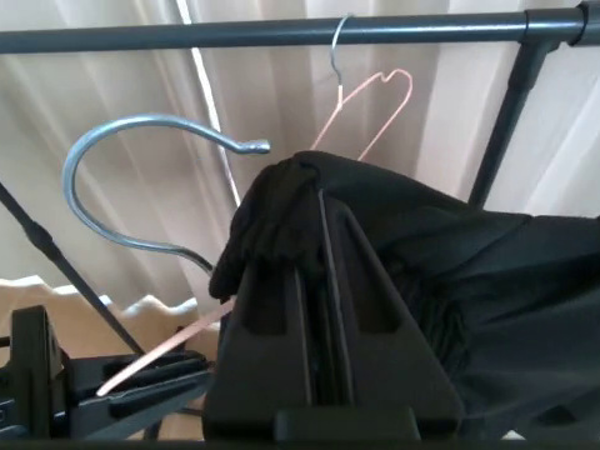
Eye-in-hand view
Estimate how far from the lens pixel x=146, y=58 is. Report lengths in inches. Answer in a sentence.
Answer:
Pixel x=146, y=58 sits 25.4 inches from the camera.
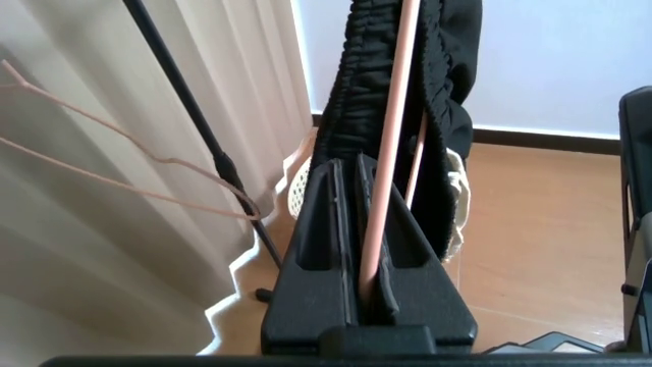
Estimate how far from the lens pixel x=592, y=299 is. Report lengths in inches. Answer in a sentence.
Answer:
Pixel x=592, y=299 sits 42.4 inches from the camera.
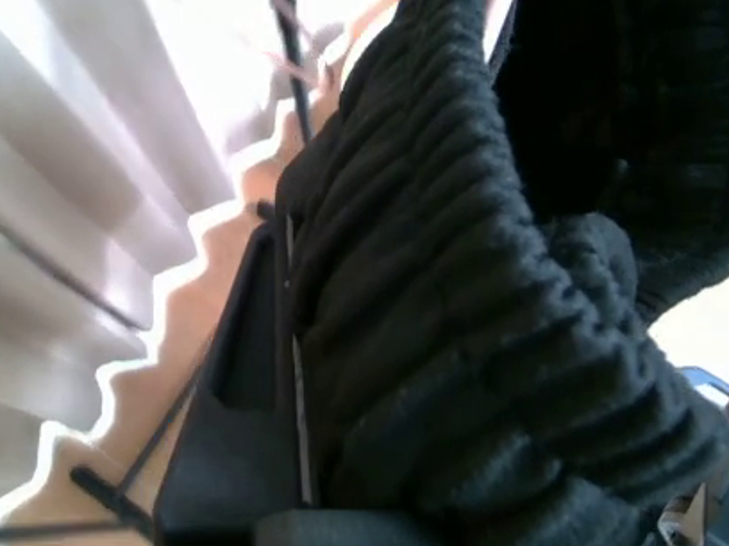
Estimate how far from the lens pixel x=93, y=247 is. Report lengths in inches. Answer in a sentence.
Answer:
Pixel x=93, y=247 sits 37.6 inches from the camera.
